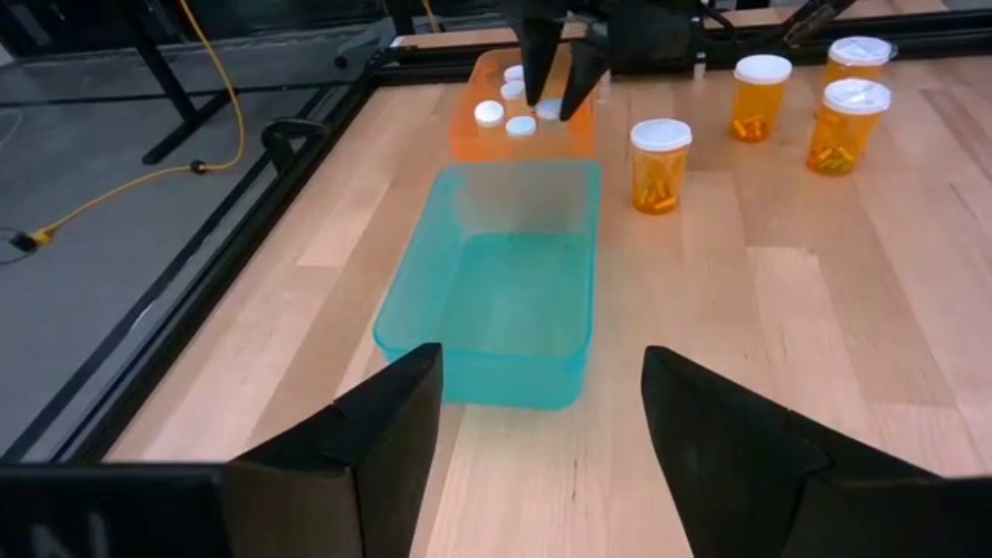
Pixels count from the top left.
Left or right of the gripper: the teal bin near x=493, y=284?
left
Left or right of the gripper: the orange bin near x=563, y=138?
right
Distance the end effector must still advance to draw level with the teal bin near x=493, y=284? In meters, please. Leave out the unit.
0.277
In the eye-in-hand camera, how far vertically is the orange bin near x=563, y=138 from the gripper's approach line? In meters, please. Leave out the unit. Count down as positive.
-0.026
I want to know how far the orange bin near x=563, y=138 is from the camera. In meters, please. Leave out the unit.
0.422
